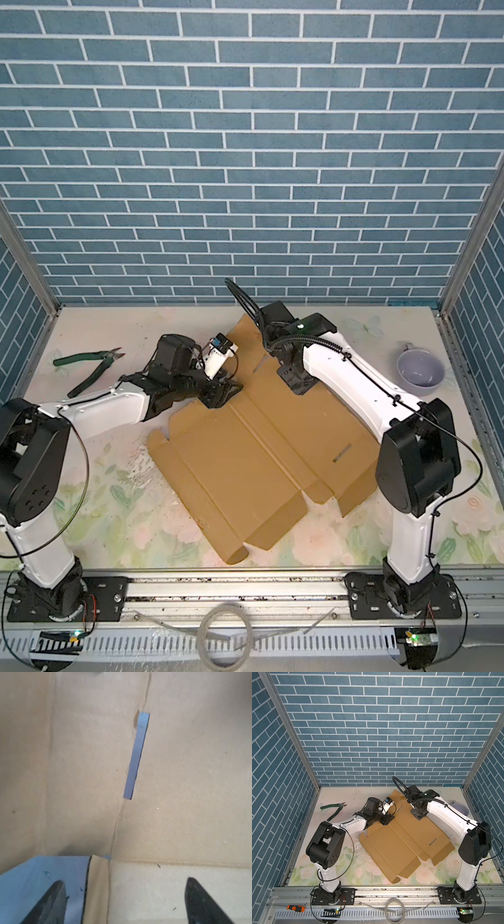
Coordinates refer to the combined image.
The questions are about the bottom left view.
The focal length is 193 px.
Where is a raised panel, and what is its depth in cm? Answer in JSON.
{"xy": [243, 766], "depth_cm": 15.3}
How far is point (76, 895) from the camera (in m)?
0.183
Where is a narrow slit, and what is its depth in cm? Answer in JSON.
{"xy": [135, 757], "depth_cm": 14.2}
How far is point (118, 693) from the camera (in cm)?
12.3
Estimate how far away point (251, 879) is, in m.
0.187
